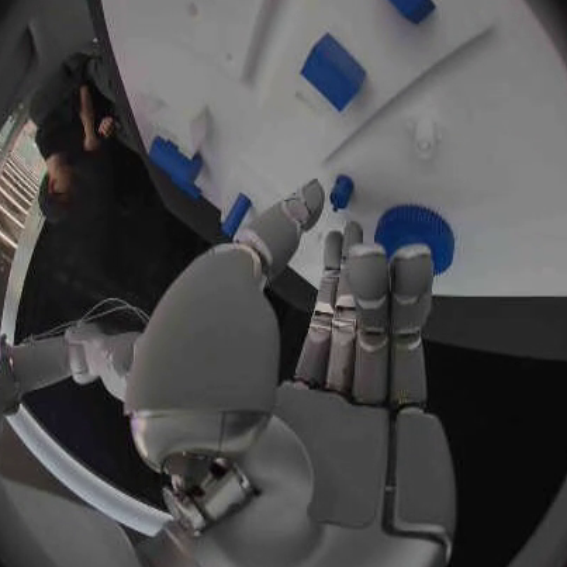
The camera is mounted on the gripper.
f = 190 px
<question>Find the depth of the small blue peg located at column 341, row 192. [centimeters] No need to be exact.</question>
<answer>12</answer>
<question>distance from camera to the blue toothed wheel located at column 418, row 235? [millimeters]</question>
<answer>104</answer>
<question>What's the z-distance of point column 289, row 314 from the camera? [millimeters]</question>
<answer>1230</answer>
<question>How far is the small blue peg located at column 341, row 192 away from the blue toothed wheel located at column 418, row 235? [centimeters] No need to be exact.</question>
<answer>6</answer>
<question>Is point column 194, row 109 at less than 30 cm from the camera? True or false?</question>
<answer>True</answer>
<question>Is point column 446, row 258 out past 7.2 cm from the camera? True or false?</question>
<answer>True</answer>
